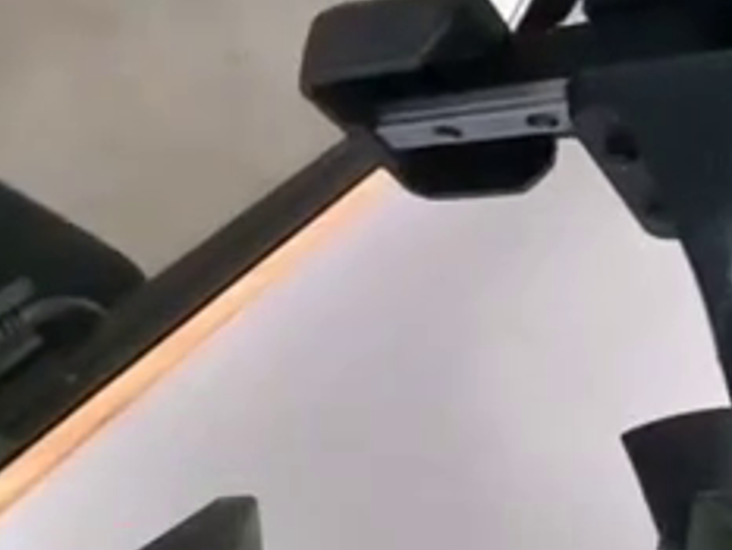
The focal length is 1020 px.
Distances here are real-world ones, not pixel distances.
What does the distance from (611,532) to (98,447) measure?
0.150 m

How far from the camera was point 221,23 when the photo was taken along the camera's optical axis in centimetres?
212.2

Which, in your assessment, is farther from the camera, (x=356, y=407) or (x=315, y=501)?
(x=356, y=407)

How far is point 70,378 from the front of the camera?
12.09 inches

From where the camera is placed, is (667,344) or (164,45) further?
(164,45)

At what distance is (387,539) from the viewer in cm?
28.2

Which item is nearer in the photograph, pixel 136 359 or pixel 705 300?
pixel 705 300

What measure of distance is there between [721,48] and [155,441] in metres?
0.194

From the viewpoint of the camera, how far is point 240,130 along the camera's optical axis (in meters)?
1.830

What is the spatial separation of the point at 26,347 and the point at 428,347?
129 mm

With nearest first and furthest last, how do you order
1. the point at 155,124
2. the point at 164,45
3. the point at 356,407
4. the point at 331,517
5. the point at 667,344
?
the point at 331,517 < the point at 356,407 < the point at 667,344 < the point at 155,124 < the point at 164,45

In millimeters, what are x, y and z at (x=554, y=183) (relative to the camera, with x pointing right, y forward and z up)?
(79, 433, 37)

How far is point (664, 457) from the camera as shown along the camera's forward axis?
148 millimetres

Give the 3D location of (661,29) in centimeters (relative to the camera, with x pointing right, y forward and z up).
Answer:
(4.8, 17.0, 3.9)

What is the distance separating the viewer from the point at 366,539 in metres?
0.281

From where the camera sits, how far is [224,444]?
0.981 ft

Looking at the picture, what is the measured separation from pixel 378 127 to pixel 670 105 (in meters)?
0.064

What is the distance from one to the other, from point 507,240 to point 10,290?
19.2 centimetres

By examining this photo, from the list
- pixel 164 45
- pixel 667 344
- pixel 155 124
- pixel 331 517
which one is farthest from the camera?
pixel 164 45

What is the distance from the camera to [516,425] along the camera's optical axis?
0.321m

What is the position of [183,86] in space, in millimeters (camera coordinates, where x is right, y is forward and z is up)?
(-331, 1915, 339)

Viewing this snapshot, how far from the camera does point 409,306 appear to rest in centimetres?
35.9

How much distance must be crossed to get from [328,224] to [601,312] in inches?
4.15
